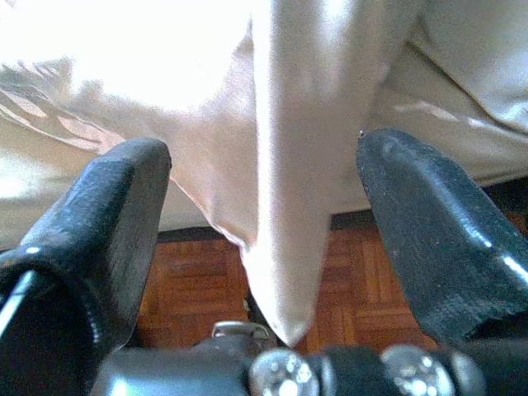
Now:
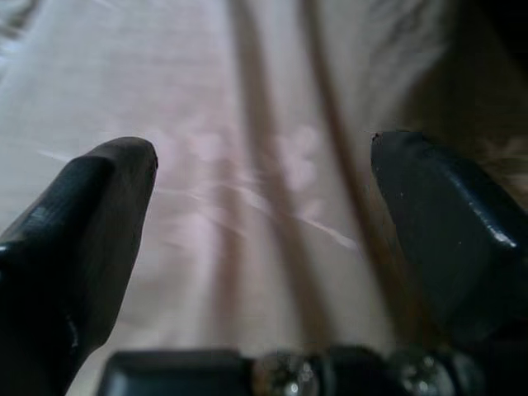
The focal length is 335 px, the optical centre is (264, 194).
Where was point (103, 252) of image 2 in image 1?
on the gripper
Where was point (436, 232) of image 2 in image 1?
on the gripper
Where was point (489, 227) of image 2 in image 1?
on the gripper
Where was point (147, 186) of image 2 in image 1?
on the gripper
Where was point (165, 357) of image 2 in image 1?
on the gripper
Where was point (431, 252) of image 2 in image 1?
on the gripper
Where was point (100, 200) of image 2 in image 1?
on the gripper
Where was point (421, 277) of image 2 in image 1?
on the gripper
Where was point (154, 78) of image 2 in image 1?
out of view
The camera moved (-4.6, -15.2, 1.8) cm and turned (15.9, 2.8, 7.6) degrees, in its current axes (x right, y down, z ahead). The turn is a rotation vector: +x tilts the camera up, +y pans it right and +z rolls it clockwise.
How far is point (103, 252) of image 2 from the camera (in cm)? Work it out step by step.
Same point in image 1: it moves with the camera, so can't triangulate
Estimated depth ≈ 6.5 cm
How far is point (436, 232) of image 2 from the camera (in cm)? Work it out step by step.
Same point in image 1: it moves with the camera, so can't triangulate
Estimated depth ≈ 7.1 cm
